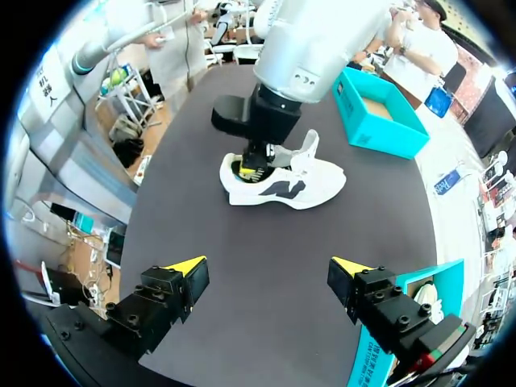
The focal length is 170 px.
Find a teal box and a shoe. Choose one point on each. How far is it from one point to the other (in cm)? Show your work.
Teal box: pixel (401, 136), depth ≈ 39.6 cm
Shoe: pixel (303, 181), depth ≈ 34.4 cm
Offset across the image ≈ 39.2 cm
Depth offset = 39.6 - 34.4 = 5.2 cm
Straight-line distance = √(offset across the image² + depth offset²) = √(39.2² + 5.2²) = 39.5 cm
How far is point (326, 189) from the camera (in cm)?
36.2
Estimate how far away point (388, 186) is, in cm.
42.9
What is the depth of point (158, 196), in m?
0.40
